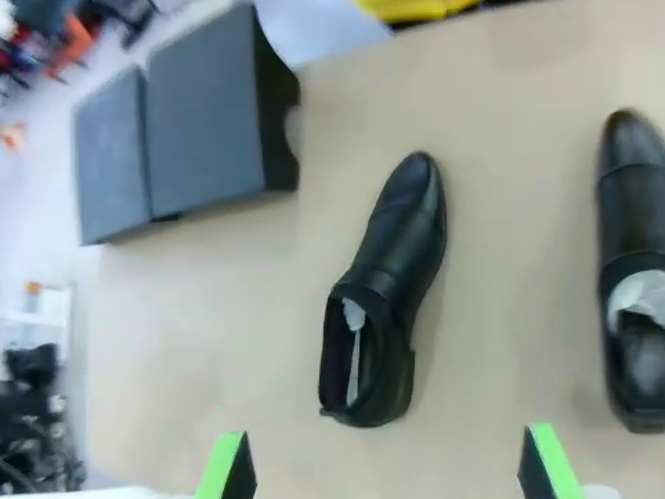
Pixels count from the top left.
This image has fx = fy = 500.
1. At what distance from the camera does the black shoe at pixel (367, 372) appear?
(A) 26.8cm
(B) 44.4cm
B
